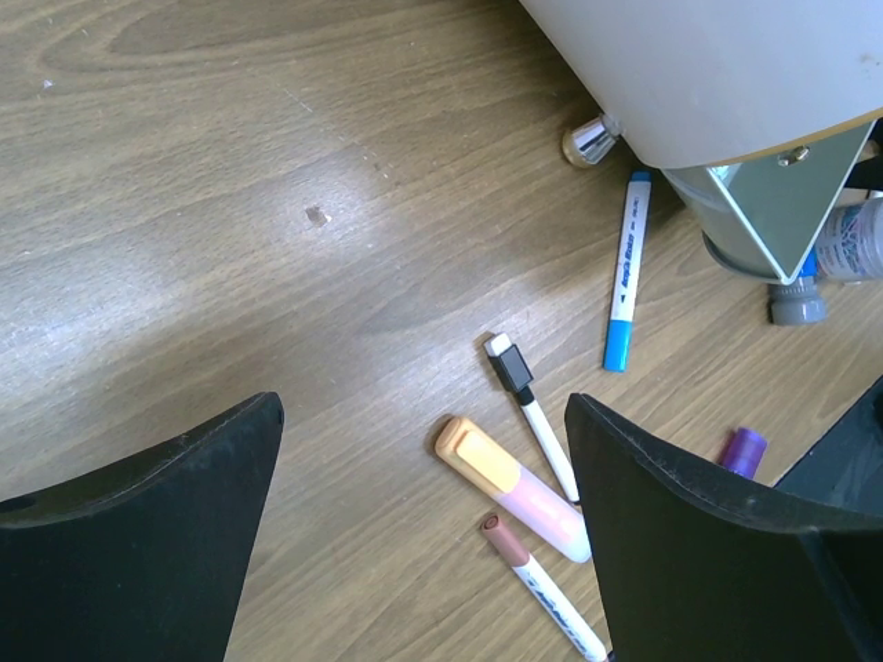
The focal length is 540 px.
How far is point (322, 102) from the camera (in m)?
0.247
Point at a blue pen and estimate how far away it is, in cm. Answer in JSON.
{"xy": [639, 186], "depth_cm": 32.8}
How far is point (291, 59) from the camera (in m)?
0.241
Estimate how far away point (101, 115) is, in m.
0.208
